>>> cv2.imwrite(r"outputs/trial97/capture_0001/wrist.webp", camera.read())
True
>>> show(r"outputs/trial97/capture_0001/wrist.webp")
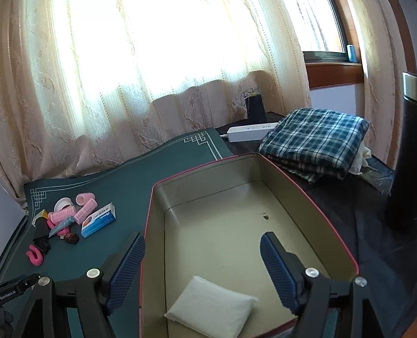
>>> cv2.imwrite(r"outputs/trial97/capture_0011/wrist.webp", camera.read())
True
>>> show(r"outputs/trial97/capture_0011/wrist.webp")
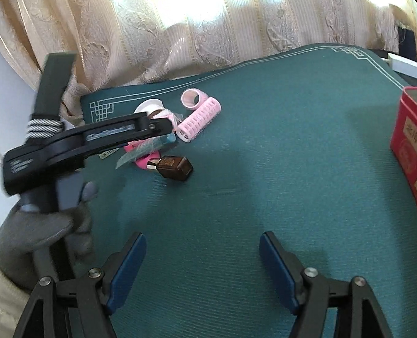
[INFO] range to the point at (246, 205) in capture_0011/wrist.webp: 5.7 inches
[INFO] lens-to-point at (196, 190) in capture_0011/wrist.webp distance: 7.1 inches
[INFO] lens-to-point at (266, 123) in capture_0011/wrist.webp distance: 8.1 inches
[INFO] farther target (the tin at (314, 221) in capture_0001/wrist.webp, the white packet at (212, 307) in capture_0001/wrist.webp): the tin
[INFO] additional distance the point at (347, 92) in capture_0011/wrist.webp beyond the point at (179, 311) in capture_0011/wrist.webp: 3.3 inches
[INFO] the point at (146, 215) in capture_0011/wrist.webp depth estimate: 7.3 inches
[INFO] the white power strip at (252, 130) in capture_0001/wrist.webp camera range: 18.5 inches
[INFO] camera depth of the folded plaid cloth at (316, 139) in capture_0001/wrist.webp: 11.0 inches
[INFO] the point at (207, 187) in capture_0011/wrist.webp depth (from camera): 6.9 inches
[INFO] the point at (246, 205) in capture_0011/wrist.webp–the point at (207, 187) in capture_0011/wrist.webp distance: 1.7 inches
